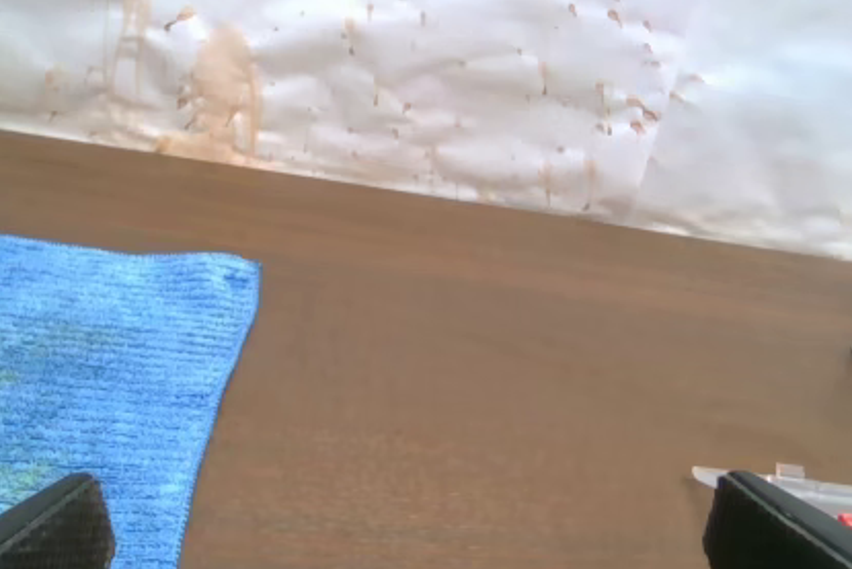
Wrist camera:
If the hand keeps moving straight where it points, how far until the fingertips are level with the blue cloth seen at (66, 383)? about 18.9 cm
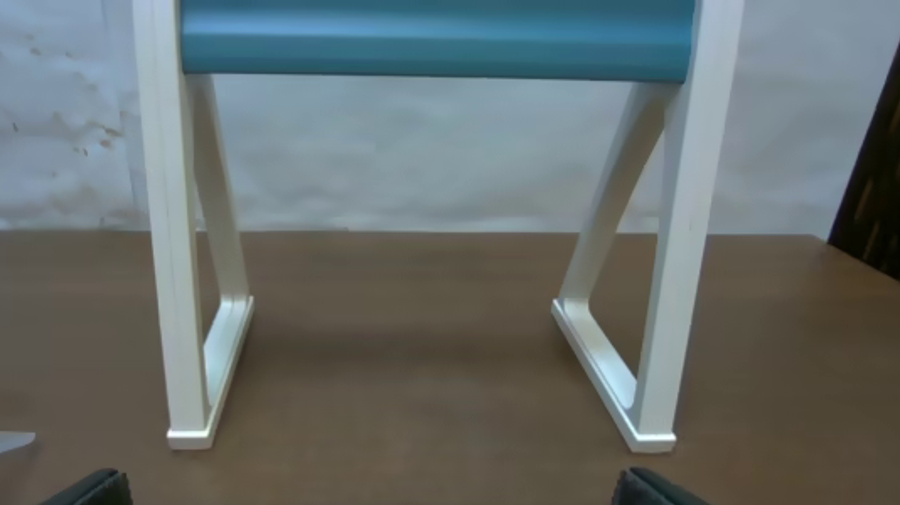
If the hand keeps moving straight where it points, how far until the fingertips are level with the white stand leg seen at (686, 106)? about 21.9 cm
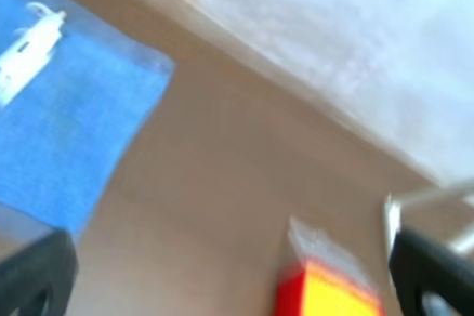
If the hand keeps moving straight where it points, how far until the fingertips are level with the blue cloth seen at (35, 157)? about 23.5 cm
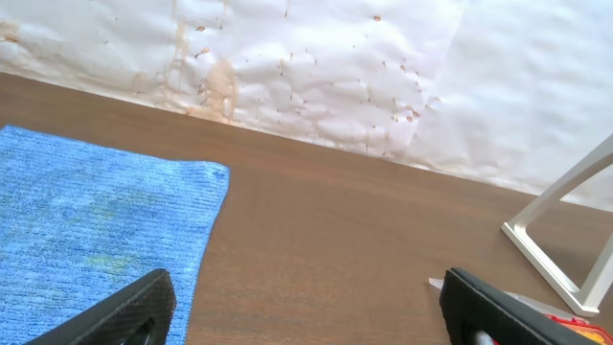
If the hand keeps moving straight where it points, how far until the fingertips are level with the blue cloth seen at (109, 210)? about 19.2 cm
